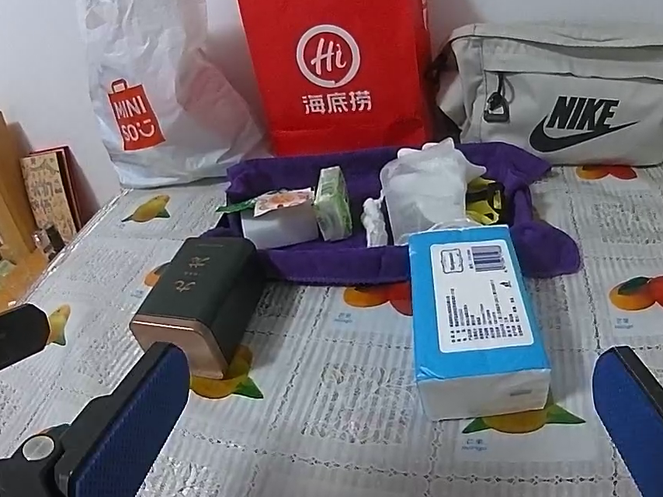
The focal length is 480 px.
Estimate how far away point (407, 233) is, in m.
0.46
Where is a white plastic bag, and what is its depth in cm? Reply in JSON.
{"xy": [421, 195], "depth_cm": 47.2}
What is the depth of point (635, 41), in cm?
53.0
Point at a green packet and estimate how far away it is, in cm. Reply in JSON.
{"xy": [332, 203], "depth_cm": 48.8}
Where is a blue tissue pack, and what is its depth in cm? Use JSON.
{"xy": [476, 315], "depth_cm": 32.9}
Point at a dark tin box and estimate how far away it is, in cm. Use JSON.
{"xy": [204, 300], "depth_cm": 36.6}
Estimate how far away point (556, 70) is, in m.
0.55
